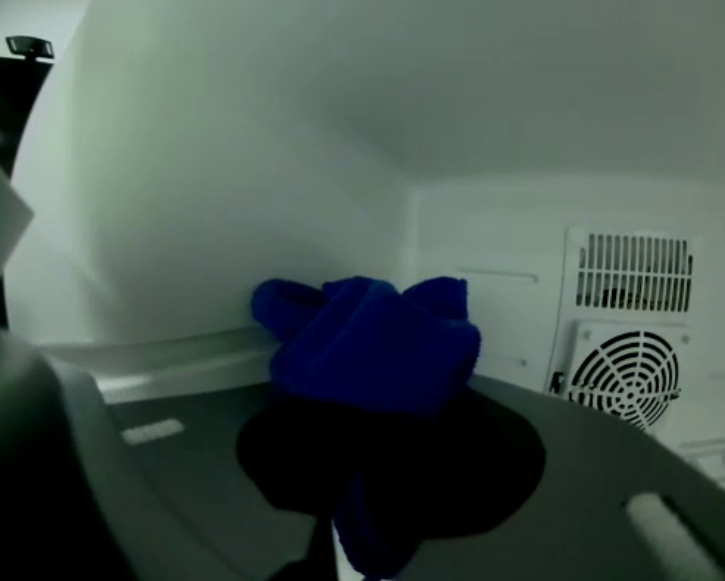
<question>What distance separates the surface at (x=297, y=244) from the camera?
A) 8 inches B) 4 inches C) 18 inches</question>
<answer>B) 4 inches</answer>
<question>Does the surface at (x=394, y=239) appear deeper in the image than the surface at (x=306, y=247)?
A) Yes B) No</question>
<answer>A) Yes</answer>
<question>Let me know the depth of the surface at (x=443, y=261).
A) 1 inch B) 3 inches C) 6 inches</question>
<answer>C) 6 inches</answer>
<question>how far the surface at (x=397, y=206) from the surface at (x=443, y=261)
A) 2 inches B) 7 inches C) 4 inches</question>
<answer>A) 2 inches</answer>
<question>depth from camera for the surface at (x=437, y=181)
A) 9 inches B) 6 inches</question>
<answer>B) 6 inches</answer>
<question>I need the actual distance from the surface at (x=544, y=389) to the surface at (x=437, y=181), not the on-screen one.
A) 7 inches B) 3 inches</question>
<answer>A) 7 inches</answer>
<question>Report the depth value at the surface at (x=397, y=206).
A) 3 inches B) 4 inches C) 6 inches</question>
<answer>C) 6 inches</answer>
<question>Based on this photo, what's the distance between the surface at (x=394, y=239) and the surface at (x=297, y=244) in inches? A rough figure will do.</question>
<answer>3 inches.</answer>
